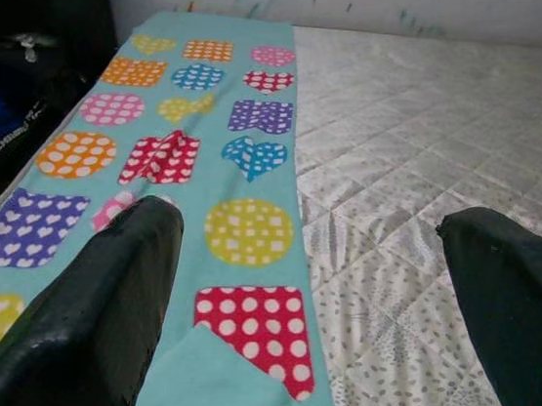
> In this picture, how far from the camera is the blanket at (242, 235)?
58.6 centimeters
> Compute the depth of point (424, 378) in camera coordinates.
44.0 centimeters
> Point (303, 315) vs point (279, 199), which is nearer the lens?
Point (303, 315)
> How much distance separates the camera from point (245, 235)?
58.6 centimeters
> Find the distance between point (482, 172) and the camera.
75.0 centimeters
